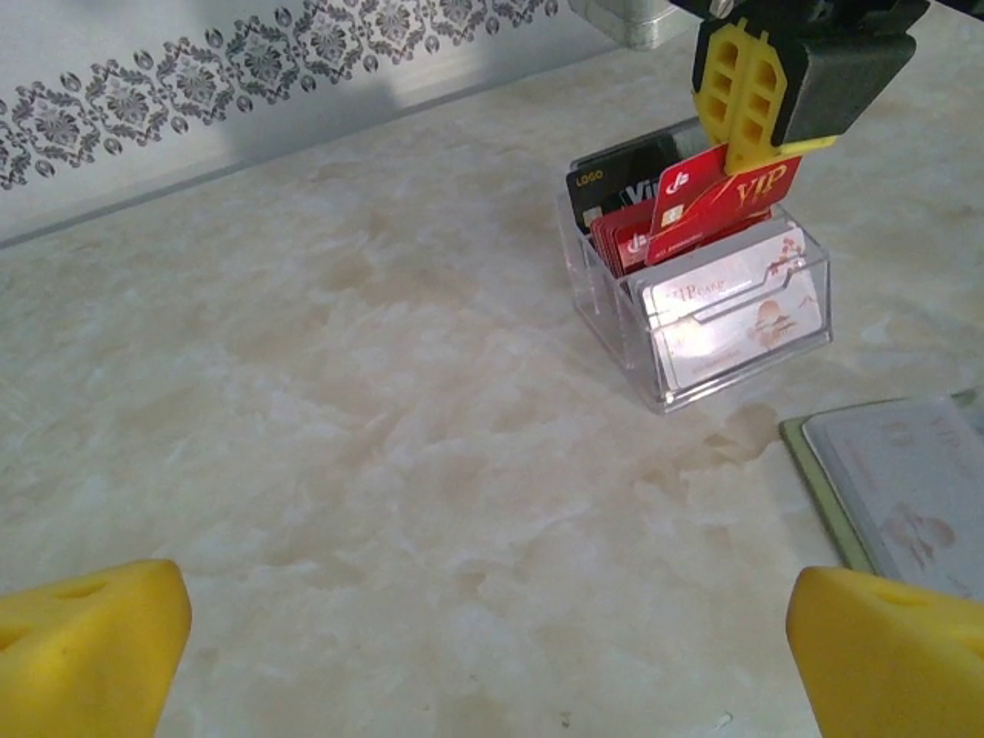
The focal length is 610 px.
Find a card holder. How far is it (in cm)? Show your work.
Pixel: (678, 349)
Edges: (575, 303), (829, 303)
Size in the image = 829 - 575 = 254 px
Physical size ≈ 13.5 cm
Depth = focal length * physical size / size in the image = 610 * 13.5 / 254 = 32.4 cm
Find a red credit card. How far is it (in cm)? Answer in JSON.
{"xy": [701, 200], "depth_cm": 26.3}
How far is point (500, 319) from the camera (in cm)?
36.8
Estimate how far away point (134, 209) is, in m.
0.533
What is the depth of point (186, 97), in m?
0.516
